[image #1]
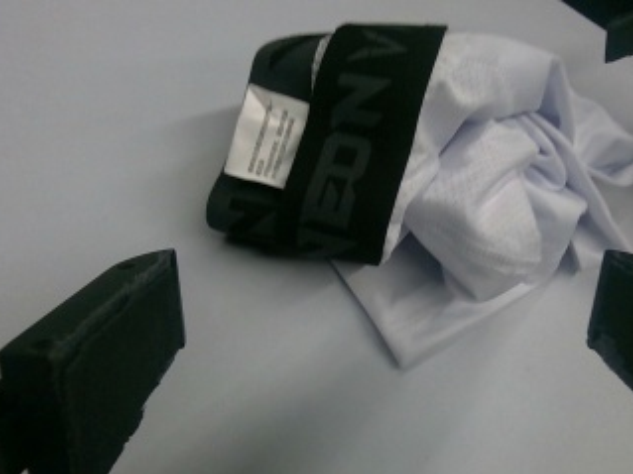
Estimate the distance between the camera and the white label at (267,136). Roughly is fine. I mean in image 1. 14 cm
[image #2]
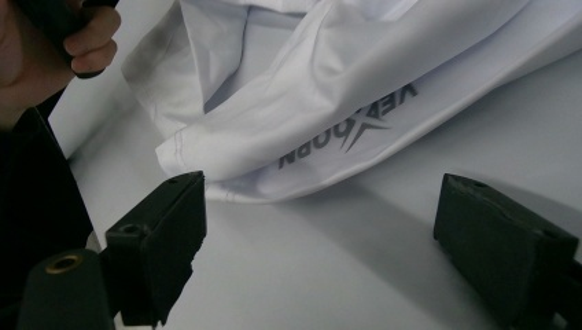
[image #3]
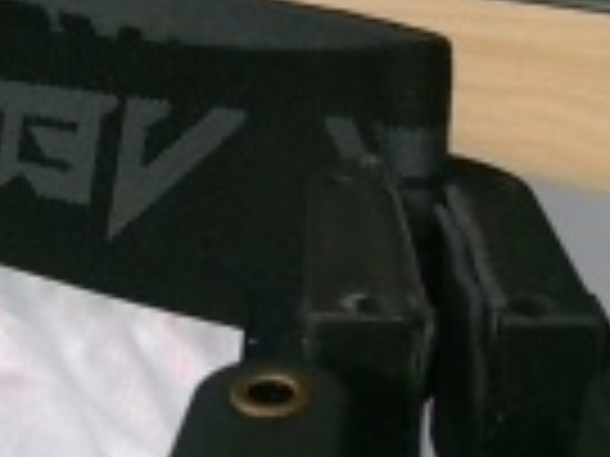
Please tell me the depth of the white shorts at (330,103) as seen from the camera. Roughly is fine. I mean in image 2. 11 cm
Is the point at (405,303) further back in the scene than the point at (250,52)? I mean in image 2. No
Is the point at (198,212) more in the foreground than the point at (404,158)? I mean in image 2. Yes
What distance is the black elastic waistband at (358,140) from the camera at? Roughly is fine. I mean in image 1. 14 cm
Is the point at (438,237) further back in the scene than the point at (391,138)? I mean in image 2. No
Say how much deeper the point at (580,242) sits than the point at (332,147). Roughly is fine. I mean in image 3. 20 cm
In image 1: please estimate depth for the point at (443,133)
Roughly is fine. 14 cm
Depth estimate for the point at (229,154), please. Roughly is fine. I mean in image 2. 12 cm
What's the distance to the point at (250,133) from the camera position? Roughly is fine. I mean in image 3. 12 cm
